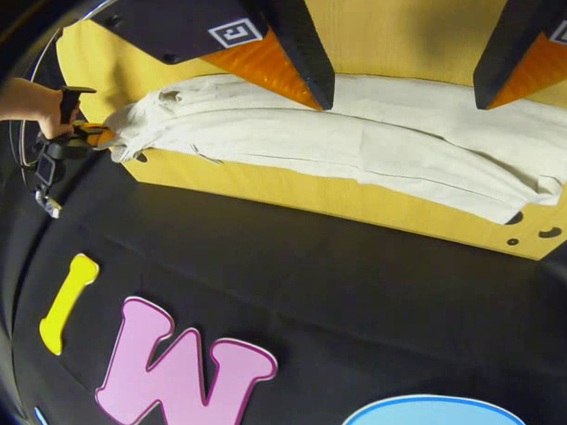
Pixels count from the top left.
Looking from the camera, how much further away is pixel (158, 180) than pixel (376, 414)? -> around 53.5 cm
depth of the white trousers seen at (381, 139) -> around 35.4 cm
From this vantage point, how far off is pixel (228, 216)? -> around 65.6 cm
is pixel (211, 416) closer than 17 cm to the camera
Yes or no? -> no
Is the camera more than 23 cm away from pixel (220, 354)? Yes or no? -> yes
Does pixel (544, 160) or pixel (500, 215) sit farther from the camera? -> pixel (500, 215)
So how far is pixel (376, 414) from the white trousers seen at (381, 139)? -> around 41.0 cm
